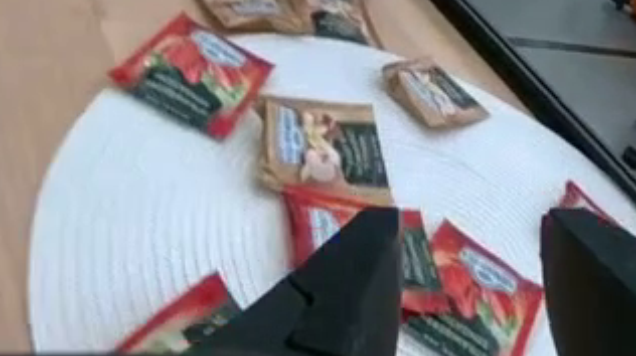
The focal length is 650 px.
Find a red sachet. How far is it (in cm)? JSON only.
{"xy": [478, 336], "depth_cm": 29.4}
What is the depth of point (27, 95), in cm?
29.2
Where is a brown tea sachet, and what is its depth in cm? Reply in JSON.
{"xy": [425, 87], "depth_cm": 44.1}
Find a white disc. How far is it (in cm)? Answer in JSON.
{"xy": [155, 216], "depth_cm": 27.2}
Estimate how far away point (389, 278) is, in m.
0.083
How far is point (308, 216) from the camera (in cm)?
29.9
